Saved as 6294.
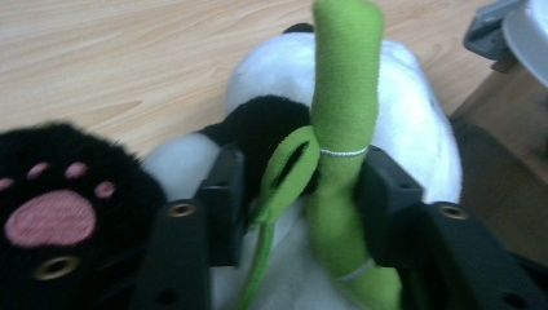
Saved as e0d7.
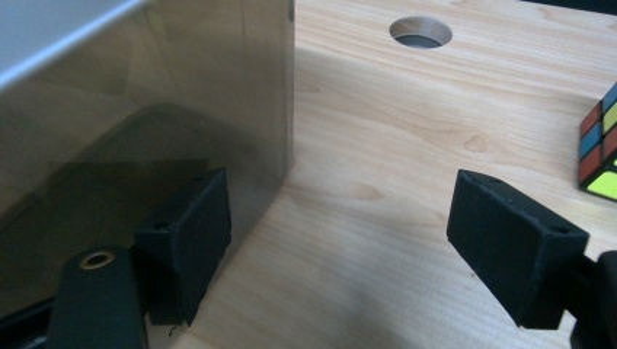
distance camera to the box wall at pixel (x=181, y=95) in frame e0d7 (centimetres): 8.7
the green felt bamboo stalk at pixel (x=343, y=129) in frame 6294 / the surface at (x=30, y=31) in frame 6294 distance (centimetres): 29.0
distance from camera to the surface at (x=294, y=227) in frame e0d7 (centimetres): 15.6
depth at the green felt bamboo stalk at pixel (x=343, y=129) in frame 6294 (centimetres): 8.1
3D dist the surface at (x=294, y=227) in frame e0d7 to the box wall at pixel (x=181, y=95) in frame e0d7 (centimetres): 8.9
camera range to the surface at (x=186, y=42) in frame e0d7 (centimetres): 6.8
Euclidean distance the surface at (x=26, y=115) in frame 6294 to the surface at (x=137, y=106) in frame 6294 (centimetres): 7.3
